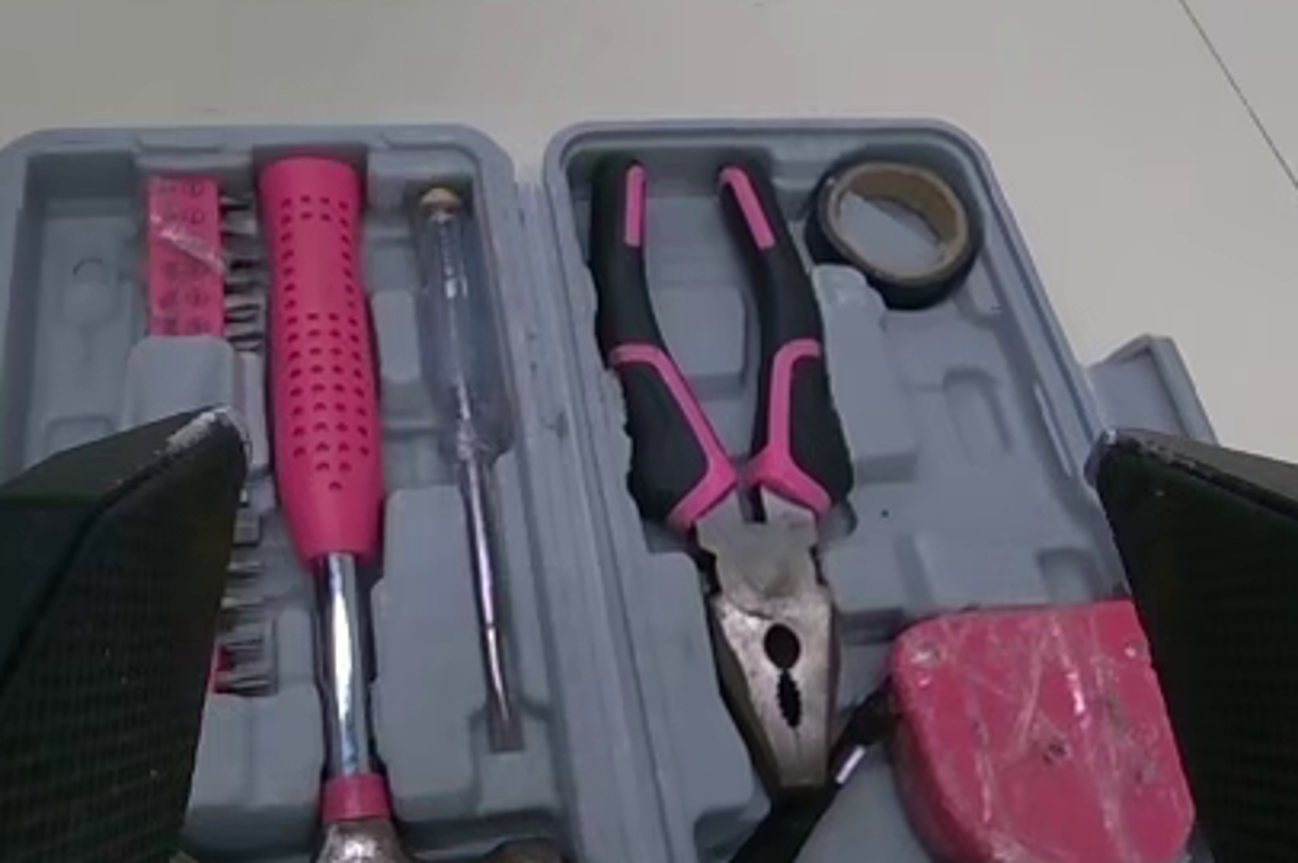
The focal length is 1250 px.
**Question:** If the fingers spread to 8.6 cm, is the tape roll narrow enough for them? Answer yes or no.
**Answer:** yes

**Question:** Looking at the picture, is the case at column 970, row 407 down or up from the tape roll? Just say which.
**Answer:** down

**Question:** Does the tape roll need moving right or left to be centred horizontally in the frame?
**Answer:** left

